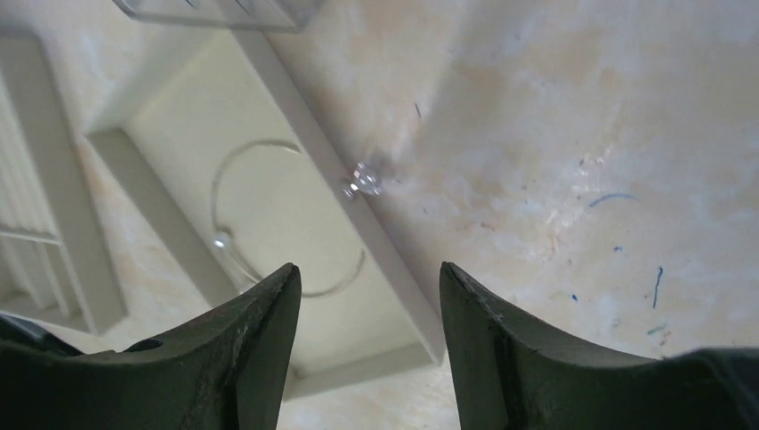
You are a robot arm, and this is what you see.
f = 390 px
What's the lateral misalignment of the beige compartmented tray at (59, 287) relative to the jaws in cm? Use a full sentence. Compared with the fingertips, the beige compartmented tray at (59, 287) sits off to the side by 26.8 cm left.
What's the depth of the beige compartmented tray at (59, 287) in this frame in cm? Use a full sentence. The distance between the lens and the beige compartmented tray at (59, 287) is 32.4 cm.
